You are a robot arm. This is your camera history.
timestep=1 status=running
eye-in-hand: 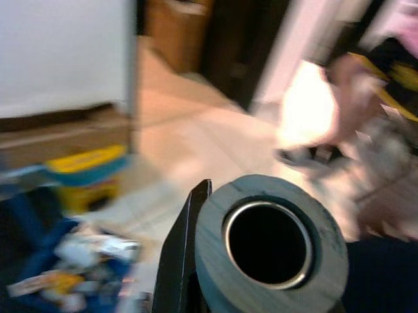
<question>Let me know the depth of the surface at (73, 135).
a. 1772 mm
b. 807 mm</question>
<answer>b</answer>
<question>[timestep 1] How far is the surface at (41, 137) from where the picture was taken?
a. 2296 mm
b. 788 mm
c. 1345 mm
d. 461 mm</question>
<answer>b</answer>
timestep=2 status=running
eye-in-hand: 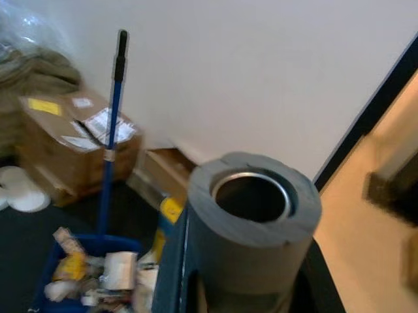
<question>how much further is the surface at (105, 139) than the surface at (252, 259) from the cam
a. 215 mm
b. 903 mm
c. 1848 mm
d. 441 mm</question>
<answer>b</answer>
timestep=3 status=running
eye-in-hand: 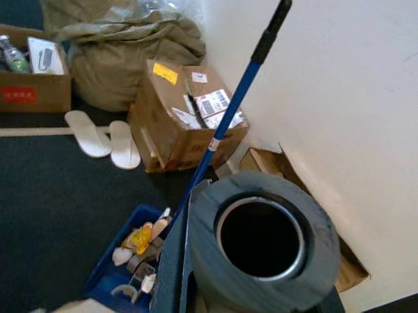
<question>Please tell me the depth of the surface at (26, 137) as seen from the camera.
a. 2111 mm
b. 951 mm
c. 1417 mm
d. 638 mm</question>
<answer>b</answer>
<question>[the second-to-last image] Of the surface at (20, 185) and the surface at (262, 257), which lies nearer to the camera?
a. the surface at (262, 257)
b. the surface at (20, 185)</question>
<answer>a</answer>
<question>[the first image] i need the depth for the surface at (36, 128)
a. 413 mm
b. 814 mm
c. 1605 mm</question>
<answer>b</answer>
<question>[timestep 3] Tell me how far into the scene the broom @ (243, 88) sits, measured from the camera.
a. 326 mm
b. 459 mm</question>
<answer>b</answer>
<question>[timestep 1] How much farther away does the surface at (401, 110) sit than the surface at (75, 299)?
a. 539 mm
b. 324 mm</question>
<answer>b</answer>
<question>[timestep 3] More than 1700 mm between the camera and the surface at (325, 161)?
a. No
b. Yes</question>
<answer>a</answer>
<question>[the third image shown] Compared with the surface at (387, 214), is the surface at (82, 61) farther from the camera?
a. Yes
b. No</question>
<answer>a</answer>
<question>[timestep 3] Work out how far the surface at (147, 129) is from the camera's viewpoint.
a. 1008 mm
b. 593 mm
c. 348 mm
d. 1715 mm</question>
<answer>a</answer>
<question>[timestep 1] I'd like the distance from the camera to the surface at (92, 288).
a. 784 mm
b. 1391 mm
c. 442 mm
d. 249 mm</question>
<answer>a</answer>
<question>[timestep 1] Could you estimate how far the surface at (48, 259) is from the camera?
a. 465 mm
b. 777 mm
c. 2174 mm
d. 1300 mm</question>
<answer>b</answer>
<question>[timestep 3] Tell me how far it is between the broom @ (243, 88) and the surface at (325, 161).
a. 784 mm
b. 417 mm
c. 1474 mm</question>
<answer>b</answer>
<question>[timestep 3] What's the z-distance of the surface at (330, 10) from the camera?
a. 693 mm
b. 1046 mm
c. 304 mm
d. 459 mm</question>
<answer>a</answer>
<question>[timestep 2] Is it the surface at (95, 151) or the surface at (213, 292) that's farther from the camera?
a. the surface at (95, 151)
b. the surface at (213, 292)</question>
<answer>a</answer>
